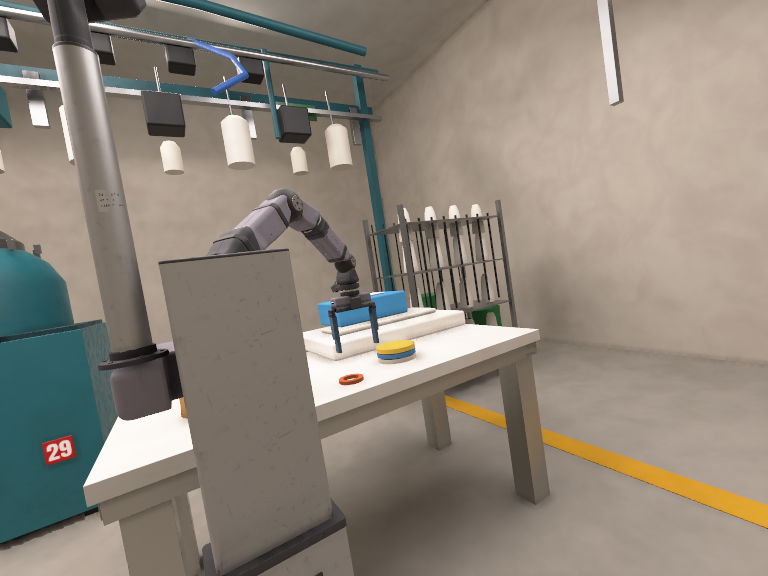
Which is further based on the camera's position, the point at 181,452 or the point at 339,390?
the point at 339,390

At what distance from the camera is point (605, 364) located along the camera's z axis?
3.26 m

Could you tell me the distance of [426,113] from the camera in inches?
216.91

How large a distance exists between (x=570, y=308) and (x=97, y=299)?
19.417 ft

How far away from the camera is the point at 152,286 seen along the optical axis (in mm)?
4965

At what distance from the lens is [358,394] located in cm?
115.6

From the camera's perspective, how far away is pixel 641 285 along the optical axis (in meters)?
3.36

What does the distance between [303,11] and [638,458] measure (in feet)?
16.66

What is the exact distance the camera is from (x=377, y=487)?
1936 mm

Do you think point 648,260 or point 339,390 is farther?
point 648,260

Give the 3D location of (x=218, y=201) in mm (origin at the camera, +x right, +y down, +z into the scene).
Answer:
(-2546, -1331, 5438)

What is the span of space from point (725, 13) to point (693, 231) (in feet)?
5.24

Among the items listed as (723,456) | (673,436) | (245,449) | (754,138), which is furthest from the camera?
(754,138)

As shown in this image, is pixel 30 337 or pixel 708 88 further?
pixel 708 88

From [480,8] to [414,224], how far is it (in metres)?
3.44

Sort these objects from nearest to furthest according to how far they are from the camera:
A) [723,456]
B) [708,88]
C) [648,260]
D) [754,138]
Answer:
[723,456], [754,138], [708,88], [648,260]

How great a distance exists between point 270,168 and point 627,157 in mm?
4938

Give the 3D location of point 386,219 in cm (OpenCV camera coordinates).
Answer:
(4.9, -134.9, 695.8)

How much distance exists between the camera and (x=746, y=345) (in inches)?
110.24

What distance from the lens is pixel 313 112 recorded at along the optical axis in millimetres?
3999

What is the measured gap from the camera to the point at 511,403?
164.5cm

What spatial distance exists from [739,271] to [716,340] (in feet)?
1.96

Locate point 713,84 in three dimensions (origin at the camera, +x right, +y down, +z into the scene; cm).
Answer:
(254.2, -157.0, 272.6)
